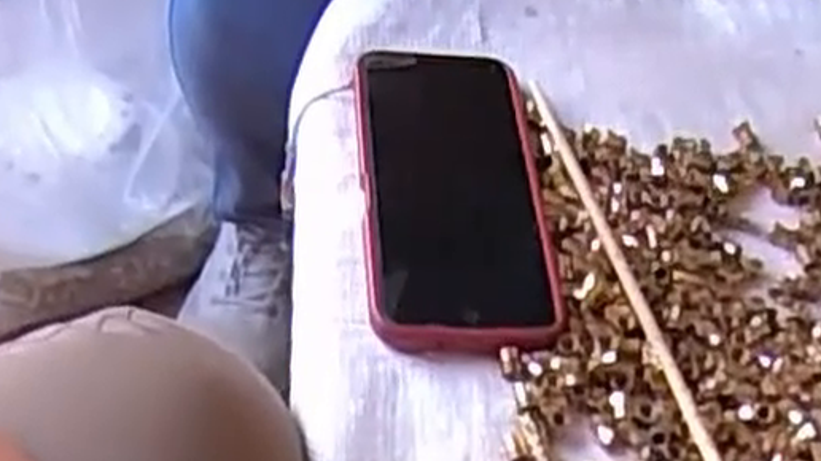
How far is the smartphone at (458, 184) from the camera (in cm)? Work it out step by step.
Edges: (449, 55), (467, 354)
Real size across the view ≈ 13.5 cm
Size in the image = √((467 - 449)² + (354 - 55)²) = 300 px
Focal length ≈ 1210 px
Depth = focal length · real size / size in the image = 1210 · 13.5 / 300 = 54.5 cm
